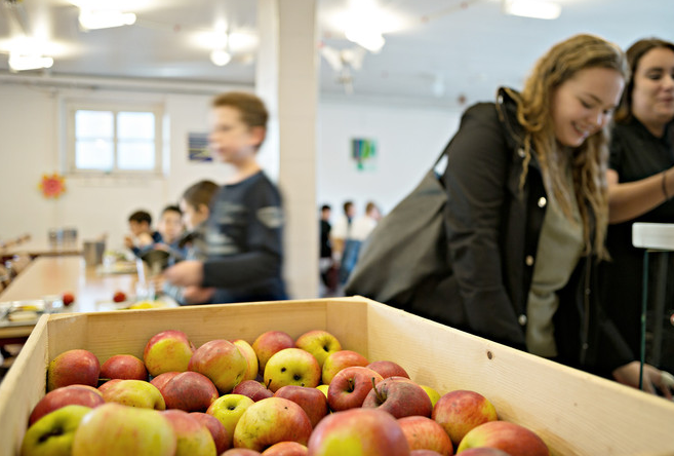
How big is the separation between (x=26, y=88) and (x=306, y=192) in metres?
7.05

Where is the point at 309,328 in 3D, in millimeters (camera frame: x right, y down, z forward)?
(-51, 184, 1079)

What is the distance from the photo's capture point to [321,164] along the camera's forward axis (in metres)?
11.0

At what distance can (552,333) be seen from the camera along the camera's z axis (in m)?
1.62

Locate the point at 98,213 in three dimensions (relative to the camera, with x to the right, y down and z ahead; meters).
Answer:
(-3.96, -0.25, 9.82)

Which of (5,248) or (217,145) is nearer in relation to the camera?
(217,145)

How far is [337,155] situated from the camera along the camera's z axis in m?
11.1

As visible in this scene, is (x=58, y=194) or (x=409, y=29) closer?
(x=409, y=29)

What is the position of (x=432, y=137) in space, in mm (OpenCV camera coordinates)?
(1936, -1841, 11780)

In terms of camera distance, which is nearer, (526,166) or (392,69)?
(526,166)

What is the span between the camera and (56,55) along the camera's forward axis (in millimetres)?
8134

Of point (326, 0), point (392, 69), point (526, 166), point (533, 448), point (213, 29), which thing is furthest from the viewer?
point (392, 69)

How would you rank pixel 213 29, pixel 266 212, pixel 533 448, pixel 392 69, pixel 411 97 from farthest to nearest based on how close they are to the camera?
pixel 411 97 → pixel 392 69 → pixel 213 29 → pixel 266 212 → pixel 533 448

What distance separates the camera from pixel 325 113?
36.1 feet

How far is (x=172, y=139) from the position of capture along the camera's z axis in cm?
993

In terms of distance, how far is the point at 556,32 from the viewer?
685 centimetres

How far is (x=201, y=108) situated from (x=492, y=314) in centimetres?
934

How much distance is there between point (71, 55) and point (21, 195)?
266 cm

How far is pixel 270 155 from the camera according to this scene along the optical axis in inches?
179

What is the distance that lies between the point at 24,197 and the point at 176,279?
28.4ft

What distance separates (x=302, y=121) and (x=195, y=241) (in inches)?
86.7

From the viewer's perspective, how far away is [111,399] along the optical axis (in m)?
0.74

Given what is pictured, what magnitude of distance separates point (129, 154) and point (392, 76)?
4657mm
